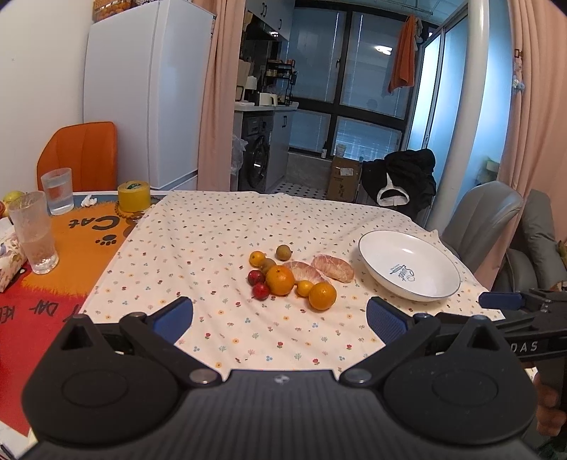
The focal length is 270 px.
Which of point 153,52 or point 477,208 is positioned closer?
point 153,52

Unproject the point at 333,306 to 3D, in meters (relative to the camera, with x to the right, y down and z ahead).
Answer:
(0.076, 0.100, 0.366)

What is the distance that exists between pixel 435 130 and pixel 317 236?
1.756 m

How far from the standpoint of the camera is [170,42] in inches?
30.46

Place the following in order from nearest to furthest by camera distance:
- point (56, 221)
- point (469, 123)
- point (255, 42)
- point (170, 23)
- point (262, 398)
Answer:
point (262, 398), point (56, 221), point (170, 23), point (469, 123), point (255, 42)

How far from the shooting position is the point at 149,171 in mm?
999

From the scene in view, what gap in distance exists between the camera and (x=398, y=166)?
4.250 feet

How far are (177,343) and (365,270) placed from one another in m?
0.333

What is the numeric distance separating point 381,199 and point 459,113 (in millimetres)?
699

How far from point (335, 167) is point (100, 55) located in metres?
2.297

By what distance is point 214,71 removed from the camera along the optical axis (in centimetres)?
109.9

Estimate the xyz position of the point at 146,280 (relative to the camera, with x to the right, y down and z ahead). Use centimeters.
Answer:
(-20.0, 6.4, 35.2)

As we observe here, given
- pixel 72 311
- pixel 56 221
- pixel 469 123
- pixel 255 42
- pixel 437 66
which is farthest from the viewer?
pixel 255 42

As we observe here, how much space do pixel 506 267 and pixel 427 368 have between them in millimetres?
1601

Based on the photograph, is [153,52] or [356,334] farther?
[153,52]

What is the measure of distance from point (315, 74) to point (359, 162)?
1.134m

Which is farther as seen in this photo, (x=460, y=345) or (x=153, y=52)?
(x=153, y=52)

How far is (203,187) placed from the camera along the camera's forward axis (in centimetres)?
136.7

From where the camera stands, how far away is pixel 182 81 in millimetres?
947

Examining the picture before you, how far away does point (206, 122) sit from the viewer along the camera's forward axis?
121.3 cm

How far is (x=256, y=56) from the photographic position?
2426 mm

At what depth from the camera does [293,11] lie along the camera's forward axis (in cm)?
217.2

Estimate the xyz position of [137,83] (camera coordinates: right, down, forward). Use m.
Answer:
(-0.586, -0.630, 0.826)
